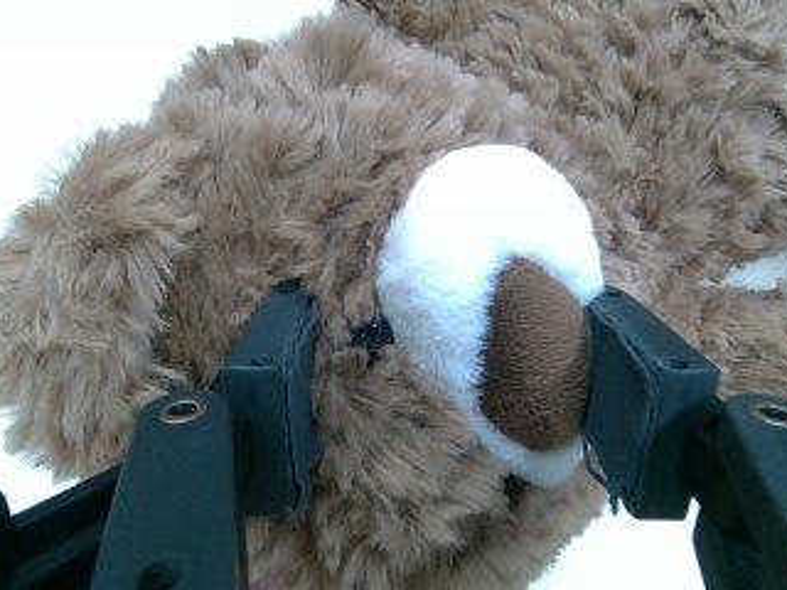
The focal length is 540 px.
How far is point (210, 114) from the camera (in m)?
0.111
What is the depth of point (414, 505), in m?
0.097
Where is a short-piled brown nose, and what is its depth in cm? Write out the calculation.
Pixel: (534, 357)
Opposite edges: (531, 448), (544, 271)
Size in pixels = √((544 − 531)² + (448 − 271)²) = 177 px
Actual size ≈ 3.1 cm
Depth = focal length × actual size ÷ size in pixels = 540 × 3.1 ÷ 177 = 9.5 cm
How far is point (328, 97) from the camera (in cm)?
11.2
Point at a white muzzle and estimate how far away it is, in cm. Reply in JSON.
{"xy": [485, 288], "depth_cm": 9.4}
